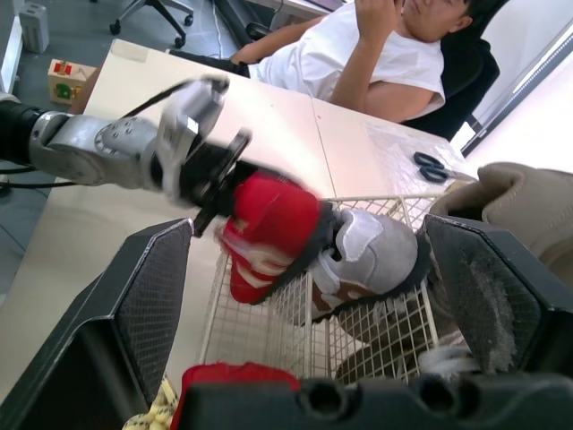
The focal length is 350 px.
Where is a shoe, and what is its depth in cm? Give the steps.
Position in the image: (279, 228)
Edges: (224, 228), (314, 259)
Span in pixels = sqrt((314 - 224)**2 + (259 - 228)**2) = 95 px
Physical span ~ 6.7 cm
Distance from the camera = focal length * physical span / span in pixels = 350 * 6.7 / 95 = 24.7 cm
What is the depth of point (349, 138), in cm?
69.4
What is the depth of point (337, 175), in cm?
60.8
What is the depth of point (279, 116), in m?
0.653
